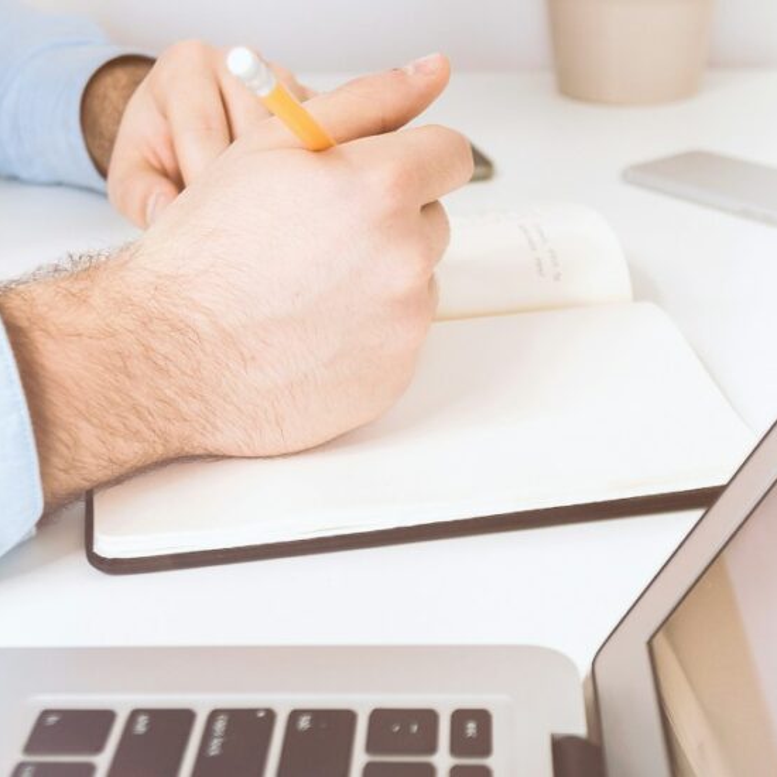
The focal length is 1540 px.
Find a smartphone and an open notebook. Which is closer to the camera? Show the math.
Smartphone: pixel (764, 192), depth ≈ 66.4 cm
Open notebook: pixel (472, 421), depth ≈ 45.7 cm
Comparison: 45.7 < 66.4
Closer to the camera: open notebook
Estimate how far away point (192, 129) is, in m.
0.603
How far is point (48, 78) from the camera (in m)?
0.722
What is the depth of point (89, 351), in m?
0.433
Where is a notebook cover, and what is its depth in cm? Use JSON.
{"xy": [393, 533], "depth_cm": 41.3}
